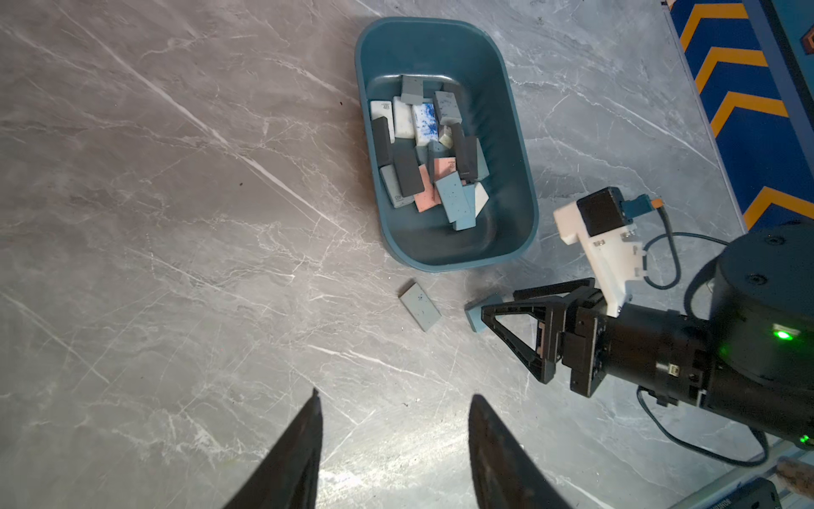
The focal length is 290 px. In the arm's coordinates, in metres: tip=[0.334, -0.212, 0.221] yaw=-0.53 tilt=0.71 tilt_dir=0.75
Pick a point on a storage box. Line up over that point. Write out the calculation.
Storage box: pixel (440, 48)
Where the gripper would land: (349, 346)
Gap right in the picture ≈ 0.090 m
Gap up in the picture ≈ 0.307 m
Picture right, in the arm's axes = (cos(yaw), sin(yaw)) = (cos(-0.53), sin(-0.53)) = (0.863, -0.506)
Picture up, in the arm's axes = (-sin(yaw), cos(yaw)) = (0.506, 0.863)
Move = gap right × picture right + gap up × picture up = 0.090 × (0.863, -0.506) + 0.307 × (0.506, 0.863) = (0.233, 0.219) m
New position = tip + move = (0.334, -0.212) + (0.233, 0.219) = (0.567, 0.007) m
Distance to move = √(0.233² + 0.219²) = 0.320 m
Lined up before moving (within 0.02 m)? 0.320 ≥ 0.02, so no
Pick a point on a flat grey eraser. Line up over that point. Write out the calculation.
Flat grey eraser: pixel (420, 306)
Where the gripper would land: (349, 346)
Gap right in the picture ≈ 0.072 m
Gap up in the picture ≈ 0.036 m
Picture right, in the arm's axes = (cos(yaw), sin(yaw)) = (cos(-0.53), sin(-0.53)) = (0.863, -0.506)
Picture up, in the arm's axes = (-sin(yaw), cos(yaw)) = (0.506, 0.863)
Move = gap right × picture right + gap up × picture up = 0.072 × (0.863, -0.506) + 0.036 × (0.506, 0.863) = (0.080, -0.005) m
New position = tip + move = (0.334, -0.212) + (0.080, -0.005) = (0.414, -0.217) m
Distance to move = √(0.080² + (-0.005)²) = 0.080 m
Lined up before moving (within 0.02 m)? 0.080 ≥ 0.02, so no
